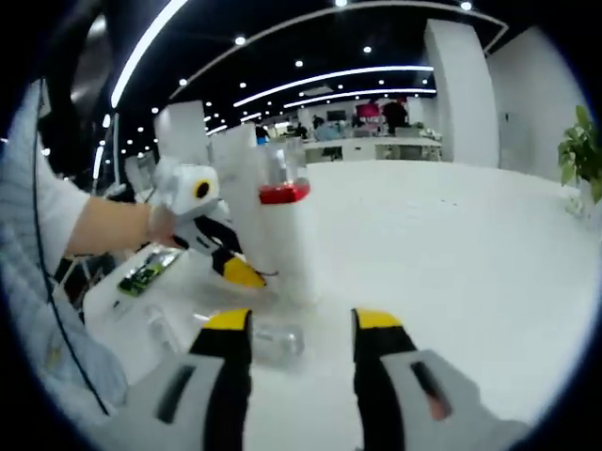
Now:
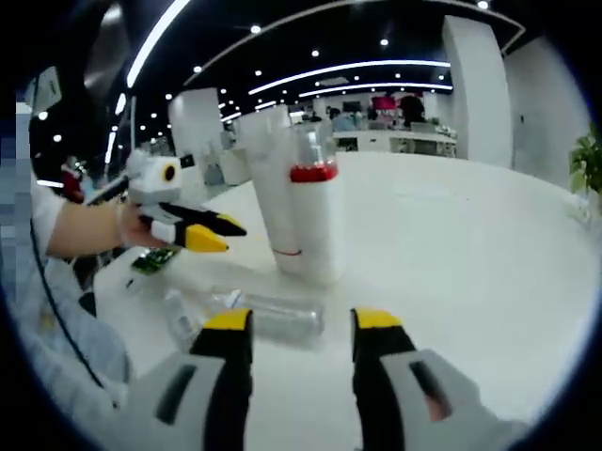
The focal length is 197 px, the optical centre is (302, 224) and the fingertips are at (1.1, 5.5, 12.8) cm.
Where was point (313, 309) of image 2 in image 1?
[291, 331]
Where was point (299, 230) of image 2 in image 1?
[273, 251]
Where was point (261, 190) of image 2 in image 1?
[234, 210]
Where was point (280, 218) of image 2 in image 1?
[254, 239]
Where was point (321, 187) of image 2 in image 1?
[291, 208]
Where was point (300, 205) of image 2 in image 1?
[271, 226]
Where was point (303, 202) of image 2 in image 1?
[274, 223]
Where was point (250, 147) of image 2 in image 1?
[221, 168]
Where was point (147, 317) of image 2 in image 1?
[133, 340]
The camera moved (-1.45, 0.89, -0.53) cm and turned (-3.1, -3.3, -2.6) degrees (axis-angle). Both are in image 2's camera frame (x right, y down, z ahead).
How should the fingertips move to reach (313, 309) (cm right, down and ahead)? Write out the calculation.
Match in image 1: (291, 331)
Lens distortion: too large to triangulate
Estimated depth ≈ 15.8 cm
Right of the camera ≈ 0.9 cm
Down from the camera ≈ 7.4 cm
From the fingertips = (right, down, depth) - fingertips = (0.9, 7.4, 15.8) - (1.1, 5.5, 12.8) = (-0.2, 1.9, 3.0) cm
Between the fingers? no
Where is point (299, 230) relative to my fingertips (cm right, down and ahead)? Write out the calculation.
Match in image 1: (273, 251)
Lens distortion: small
Corrected for the turn = (273, 251) rotated by (3.1, 3.3, 2.6) degrees = (284, 239)
Parallax in x = 284 - 299 = -15 px
Pixels from centre = 284 - 302 = -18 px
Depth = (focal length × move right - pixels from centre × move ahead) / parallax = (197 × (-1.45) - (-18) × (-0.53)) / (-15) = (-285.65 - 9.54) / (-15) = -295.19 / (-15) = 19.7 cm
Right of the camera = (x - centre x) × depth / focal length = (299 - 302) × 19.7 / 197 = -0.3 cm
Down from the camera = (y - centre y) × depth / focal length = (230 - 224) × 19.7 / 197 = 0.6 cm
From the fingertips = (right, down, depth) - fingertips = (-0.3, 0.6, 19.7) - (1.1, 5.5, 12.8) = (-1.4, -4.9, 6.9) cm
Between the fingers? no
